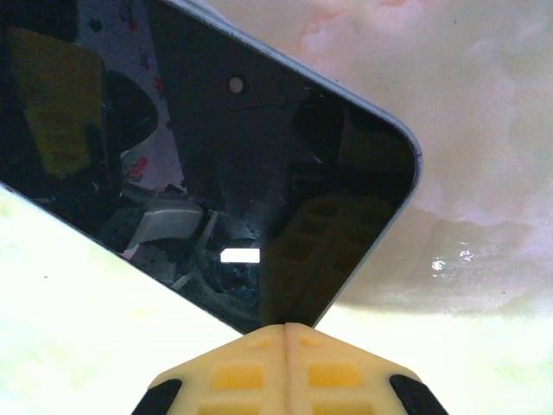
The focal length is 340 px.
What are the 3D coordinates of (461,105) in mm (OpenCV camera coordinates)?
(44, -25, 81)

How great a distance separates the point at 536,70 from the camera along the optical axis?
7.5 cm

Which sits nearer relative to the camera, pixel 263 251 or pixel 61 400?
pixel 263 251

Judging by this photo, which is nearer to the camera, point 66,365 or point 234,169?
point 234,169

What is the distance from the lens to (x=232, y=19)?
0.085m

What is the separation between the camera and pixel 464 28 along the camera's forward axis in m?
0.076

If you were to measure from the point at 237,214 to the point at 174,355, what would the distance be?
0.226 ft

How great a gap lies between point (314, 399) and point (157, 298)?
3.12 inches

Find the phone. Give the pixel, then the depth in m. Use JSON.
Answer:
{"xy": [259, 173], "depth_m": 0.090}

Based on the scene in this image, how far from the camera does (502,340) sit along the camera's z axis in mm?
98

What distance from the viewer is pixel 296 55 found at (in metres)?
0.084

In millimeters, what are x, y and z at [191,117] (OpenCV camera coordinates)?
(-23, -24, 88)

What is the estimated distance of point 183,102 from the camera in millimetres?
87

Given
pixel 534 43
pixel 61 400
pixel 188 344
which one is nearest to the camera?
pixel 534 43

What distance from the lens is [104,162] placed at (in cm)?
9.7

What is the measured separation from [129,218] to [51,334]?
0.077 meters

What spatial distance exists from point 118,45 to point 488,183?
0.329ft

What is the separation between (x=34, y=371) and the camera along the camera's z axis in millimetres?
147
